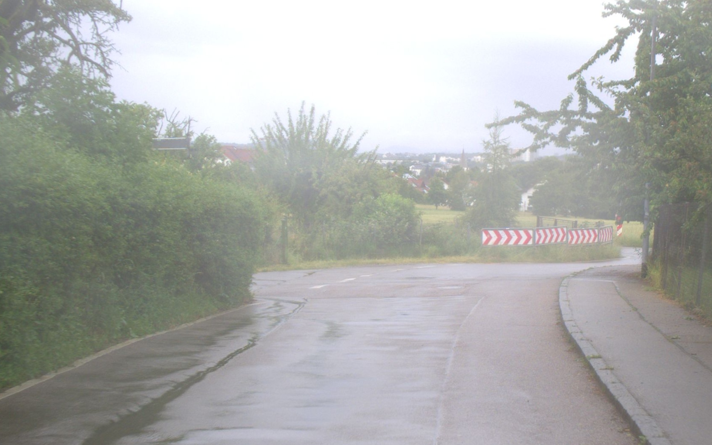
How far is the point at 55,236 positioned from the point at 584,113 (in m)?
22.5

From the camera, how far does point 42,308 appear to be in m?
12.0

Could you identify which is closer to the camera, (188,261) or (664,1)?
(188,261)

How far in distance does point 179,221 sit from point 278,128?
52.2 meters

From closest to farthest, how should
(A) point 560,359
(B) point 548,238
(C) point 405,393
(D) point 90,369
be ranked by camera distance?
(C) point 405,393, (D) point 90,369, (A) point 560,359, (B) point 548,238

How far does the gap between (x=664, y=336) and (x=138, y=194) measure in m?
6.03

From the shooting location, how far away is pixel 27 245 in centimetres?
1150

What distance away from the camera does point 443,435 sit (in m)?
9.83

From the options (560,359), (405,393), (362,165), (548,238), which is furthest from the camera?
(362,165)

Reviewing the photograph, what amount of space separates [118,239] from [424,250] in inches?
1390

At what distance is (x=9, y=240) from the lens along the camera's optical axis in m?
11.0

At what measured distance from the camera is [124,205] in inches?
602

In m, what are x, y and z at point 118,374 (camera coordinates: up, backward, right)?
(-1.32, -12.83, -2.09)

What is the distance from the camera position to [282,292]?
29.5m

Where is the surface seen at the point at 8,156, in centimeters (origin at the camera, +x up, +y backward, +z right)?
(49, -1099, -261)

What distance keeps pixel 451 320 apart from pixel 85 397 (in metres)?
9.72

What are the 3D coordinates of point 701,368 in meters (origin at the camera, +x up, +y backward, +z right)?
(-1.31, -13.20, 3.14)

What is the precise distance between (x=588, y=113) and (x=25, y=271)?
23.5 meters

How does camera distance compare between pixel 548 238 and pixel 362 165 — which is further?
pixel 362 165

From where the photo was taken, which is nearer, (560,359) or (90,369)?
(90,369)

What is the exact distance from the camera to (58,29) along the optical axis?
65.4ft

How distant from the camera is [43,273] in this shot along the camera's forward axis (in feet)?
40.7

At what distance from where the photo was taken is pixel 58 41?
22.1 m
